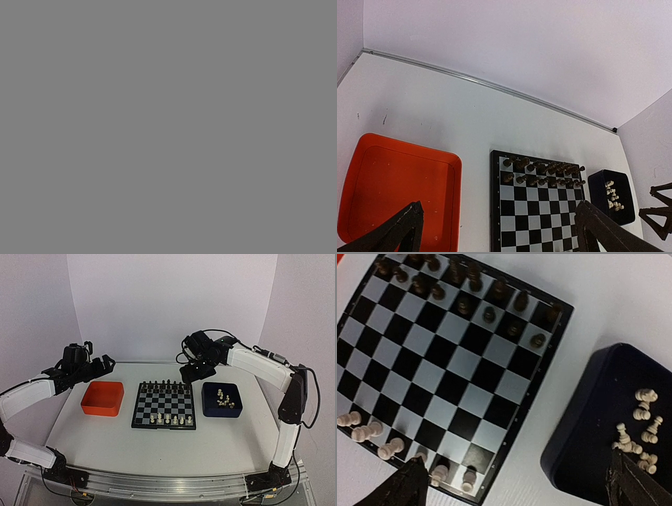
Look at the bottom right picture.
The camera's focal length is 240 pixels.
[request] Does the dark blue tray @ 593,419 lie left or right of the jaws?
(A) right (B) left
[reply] A
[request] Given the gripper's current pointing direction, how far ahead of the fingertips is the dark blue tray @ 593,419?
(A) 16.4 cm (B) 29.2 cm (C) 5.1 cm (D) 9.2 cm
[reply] A
